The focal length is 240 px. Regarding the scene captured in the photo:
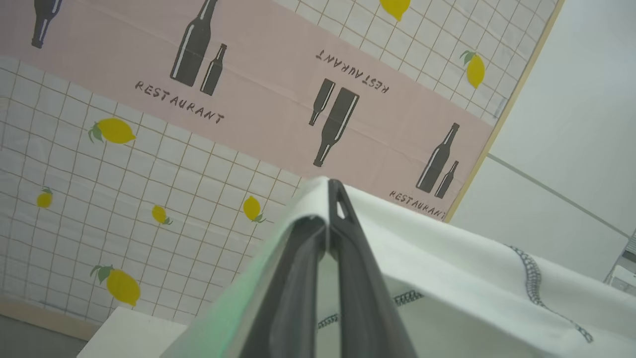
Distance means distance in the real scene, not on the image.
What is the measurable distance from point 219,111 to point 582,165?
4.245 feet

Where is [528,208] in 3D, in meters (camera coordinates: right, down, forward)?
(0.786, 0.143, 0.872)

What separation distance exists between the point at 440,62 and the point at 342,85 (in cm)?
23.8

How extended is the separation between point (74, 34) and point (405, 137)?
0.702m

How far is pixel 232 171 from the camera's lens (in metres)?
0.536

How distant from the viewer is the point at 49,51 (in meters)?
0.422

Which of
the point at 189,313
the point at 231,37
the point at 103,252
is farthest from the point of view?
the point at 189,313

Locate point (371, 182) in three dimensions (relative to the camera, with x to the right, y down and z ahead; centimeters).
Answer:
(13.6, 3.2, 60.1)

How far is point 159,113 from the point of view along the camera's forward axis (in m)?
0.483

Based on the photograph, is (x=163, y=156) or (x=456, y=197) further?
(x=456, y=197)

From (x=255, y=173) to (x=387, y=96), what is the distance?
1.137 feet

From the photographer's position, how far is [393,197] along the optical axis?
2.035 ft

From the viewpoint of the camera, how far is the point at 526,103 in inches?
28.94

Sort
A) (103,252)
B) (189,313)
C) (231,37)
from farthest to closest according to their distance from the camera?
(189,313), (103,252), (231,37)

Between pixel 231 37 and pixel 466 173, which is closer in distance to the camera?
pixel 231 37

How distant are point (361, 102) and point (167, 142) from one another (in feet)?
1.393

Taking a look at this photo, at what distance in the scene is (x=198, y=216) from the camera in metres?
0.547

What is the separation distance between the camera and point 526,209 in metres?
0.873

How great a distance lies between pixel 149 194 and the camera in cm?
51.8

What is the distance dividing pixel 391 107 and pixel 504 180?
574 mm

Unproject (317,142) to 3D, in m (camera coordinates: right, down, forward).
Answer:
(0.000, -0.062, 0.553)

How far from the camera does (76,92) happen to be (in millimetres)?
448

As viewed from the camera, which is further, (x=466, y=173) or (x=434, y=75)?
(x=466, y=173)
